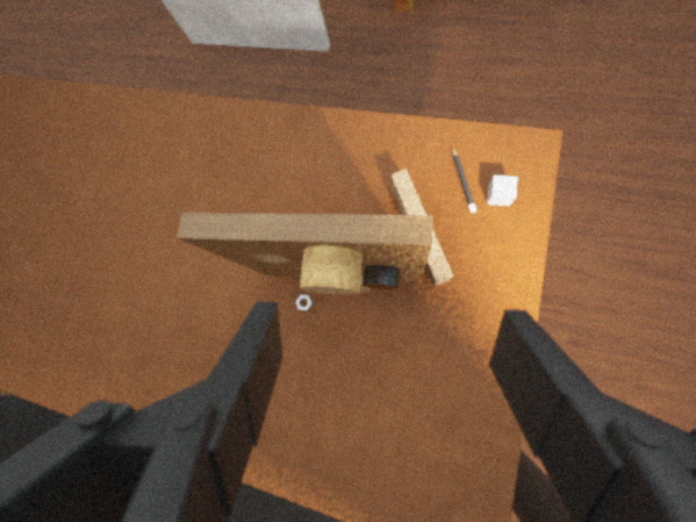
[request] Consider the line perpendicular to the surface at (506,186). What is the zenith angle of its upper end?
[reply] 0 degrees
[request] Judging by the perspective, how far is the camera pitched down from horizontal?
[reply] 74 degrees
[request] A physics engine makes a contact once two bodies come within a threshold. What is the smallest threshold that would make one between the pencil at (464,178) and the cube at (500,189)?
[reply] 0.017 m
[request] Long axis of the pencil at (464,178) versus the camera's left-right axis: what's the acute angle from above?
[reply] 78 degrees
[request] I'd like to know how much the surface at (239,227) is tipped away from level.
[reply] 0 degrees
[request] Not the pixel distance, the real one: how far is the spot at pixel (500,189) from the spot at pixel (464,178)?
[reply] 0.052 m
